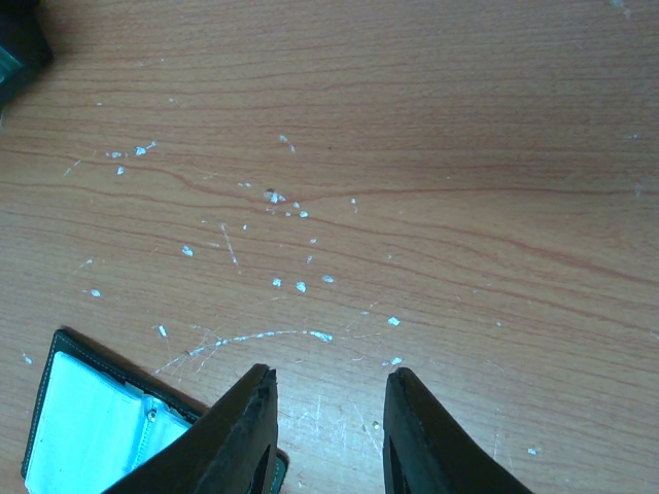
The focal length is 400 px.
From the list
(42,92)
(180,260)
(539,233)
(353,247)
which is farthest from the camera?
(42,92)

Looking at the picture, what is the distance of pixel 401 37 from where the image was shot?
16.7 centimetres

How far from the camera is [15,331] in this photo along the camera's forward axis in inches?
9.79

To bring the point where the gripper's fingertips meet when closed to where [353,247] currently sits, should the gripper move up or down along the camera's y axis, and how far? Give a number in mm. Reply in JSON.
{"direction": "up", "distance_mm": 32}

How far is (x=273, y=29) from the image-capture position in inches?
7.23

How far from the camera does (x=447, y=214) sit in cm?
16.6

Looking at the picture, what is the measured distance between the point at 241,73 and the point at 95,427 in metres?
0.202

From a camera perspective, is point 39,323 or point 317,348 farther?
point 39,323

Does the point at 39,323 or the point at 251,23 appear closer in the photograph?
the point at 251,23

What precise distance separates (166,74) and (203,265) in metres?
0.098

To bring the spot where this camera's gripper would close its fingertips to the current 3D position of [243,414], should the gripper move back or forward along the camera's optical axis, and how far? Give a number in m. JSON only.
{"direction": "back", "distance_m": 0.028}

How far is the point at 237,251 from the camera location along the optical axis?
7.76 inches

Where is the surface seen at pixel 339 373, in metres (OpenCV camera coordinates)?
(0.005, 0.059, 0.186)

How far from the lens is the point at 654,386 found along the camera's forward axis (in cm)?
14.8

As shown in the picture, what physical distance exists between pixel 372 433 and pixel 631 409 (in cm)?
10.3

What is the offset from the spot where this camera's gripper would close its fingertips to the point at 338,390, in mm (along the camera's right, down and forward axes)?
(3, 35, 91)

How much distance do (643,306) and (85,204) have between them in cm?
26.8

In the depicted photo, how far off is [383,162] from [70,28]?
0.626 ft

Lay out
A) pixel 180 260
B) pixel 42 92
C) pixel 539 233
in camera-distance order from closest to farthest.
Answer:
pixel 539 233, pixel 180 260, pixel 42 92

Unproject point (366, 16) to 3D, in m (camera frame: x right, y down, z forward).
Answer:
(0.016, -0.097, 0.171)

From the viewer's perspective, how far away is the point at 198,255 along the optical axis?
20.4 centimetres

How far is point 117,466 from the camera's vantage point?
218mm

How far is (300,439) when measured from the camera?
194mm

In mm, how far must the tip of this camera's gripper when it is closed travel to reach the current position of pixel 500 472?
48

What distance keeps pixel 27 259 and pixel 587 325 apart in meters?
0.296

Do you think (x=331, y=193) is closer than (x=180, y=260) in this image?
Yes

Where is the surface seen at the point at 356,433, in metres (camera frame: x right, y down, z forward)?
(0.013, 0.087, 0.185)
